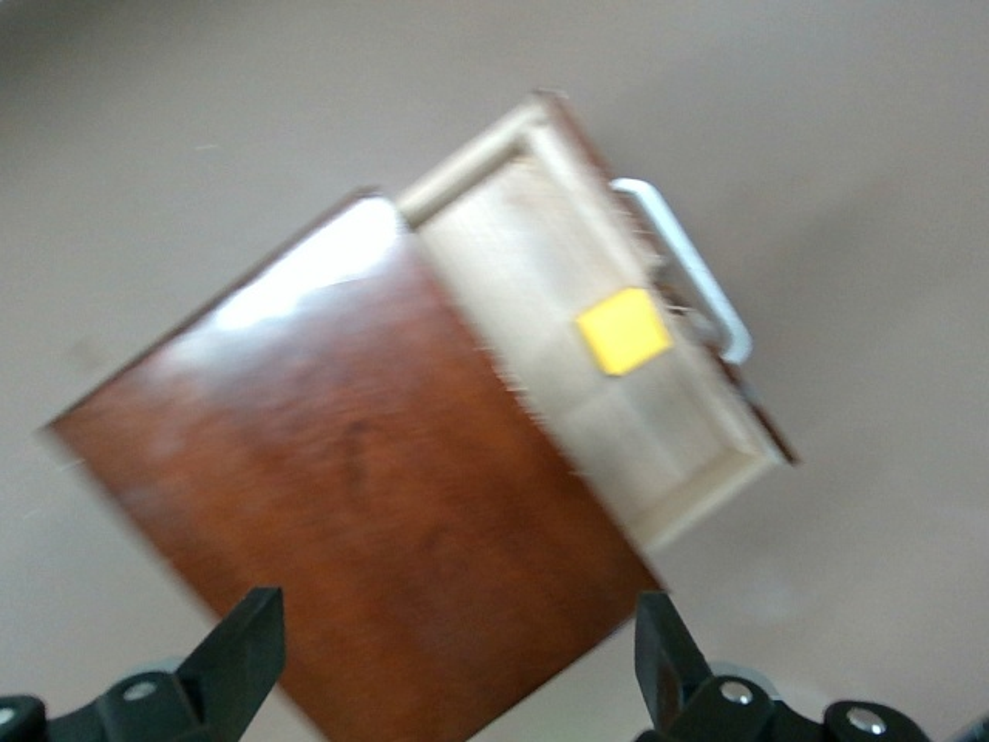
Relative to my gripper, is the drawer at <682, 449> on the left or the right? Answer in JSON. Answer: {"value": "right"}
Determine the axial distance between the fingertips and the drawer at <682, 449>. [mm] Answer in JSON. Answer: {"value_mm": 340}
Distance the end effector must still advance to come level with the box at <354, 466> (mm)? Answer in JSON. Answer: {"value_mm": 226}
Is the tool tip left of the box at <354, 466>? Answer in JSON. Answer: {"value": false}
